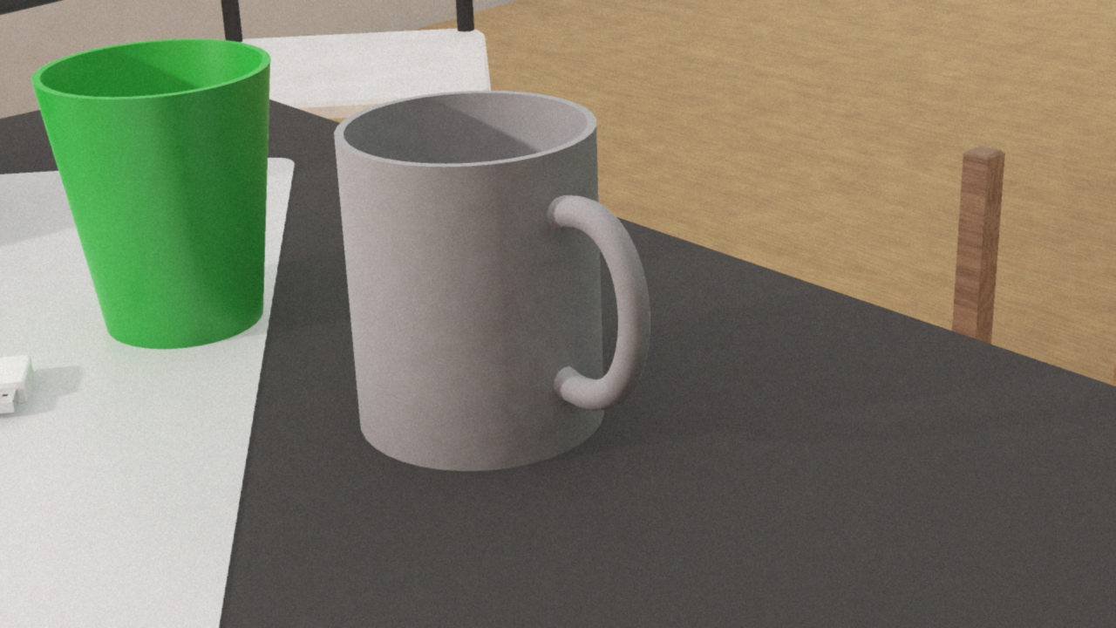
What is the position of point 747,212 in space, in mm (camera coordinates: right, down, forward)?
(369, -198, 3249)

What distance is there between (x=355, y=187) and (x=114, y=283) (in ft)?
0.504

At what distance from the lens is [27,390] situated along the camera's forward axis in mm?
604

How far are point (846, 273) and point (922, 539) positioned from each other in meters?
2.479

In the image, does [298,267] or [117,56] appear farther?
[298,267]

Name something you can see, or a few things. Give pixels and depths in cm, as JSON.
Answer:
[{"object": "mug", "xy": [483, 278], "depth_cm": 52.0}]

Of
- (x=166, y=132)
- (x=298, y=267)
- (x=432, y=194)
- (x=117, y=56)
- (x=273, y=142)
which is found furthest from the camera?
(x=273, y=142)

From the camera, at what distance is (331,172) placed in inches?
33.17

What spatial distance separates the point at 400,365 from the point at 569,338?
55 mm

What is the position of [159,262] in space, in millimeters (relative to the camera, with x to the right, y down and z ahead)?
(-149, -19, 624)

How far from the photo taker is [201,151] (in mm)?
609

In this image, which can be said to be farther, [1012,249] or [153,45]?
[1012,249]

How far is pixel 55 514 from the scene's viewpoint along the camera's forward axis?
0.528 metres

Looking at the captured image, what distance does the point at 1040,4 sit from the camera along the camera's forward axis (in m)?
4.772

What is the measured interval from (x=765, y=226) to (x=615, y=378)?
2.686 meters

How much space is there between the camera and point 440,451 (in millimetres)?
545

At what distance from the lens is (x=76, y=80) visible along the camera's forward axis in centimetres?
65.3

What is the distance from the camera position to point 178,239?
62.1 centimetres
